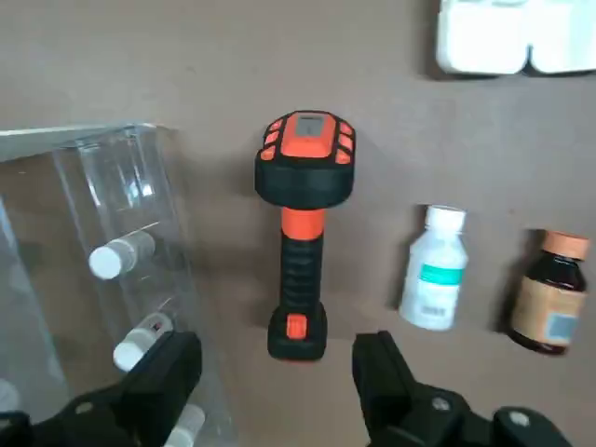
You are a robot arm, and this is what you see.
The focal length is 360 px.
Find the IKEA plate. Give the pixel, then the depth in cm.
This photo doesn't show any IKEA plate.
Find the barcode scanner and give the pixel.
x=303, y=233
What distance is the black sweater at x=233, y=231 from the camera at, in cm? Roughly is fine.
I don't see any black sweater in this image.
